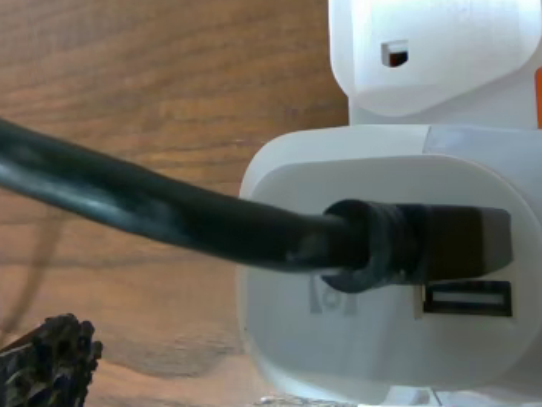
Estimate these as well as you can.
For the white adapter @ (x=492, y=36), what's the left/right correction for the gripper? right by 0.037 metres
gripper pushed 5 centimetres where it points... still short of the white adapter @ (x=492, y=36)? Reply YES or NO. NO
